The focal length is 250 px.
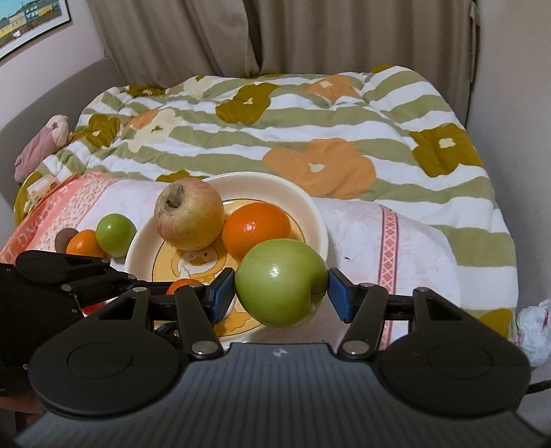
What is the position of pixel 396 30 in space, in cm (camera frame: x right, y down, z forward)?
(52.7, -81.0, 84.8)

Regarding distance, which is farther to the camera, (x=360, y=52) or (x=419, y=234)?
(x=360, y=52)

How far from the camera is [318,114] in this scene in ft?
2.346

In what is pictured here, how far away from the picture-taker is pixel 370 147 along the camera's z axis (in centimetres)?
60.3

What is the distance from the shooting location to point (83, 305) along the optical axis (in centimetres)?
12.1

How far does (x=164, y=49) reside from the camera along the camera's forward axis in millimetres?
1215

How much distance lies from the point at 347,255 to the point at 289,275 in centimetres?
13.4

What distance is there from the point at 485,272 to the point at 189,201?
455 mm

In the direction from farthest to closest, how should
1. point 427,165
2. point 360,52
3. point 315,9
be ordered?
point 360,52 → point 315,9 → point 427,165

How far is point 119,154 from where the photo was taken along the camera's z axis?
0.880 meters

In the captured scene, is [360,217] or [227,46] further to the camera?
[227,46]

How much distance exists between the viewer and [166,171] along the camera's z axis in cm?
74.5

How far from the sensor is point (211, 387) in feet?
0.142

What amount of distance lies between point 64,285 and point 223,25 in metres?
1.199

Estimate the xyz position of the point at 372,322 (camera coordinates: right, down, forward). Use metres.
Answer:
(0.029, 0.033, 0.069)

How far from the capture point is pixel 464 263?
0.346m

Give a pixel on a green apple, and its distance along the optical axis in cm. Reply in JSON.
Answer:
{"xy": [281, 282], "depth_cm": 11.4}

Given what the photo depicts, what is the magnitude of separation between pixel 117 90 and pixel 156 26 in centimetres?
44.6
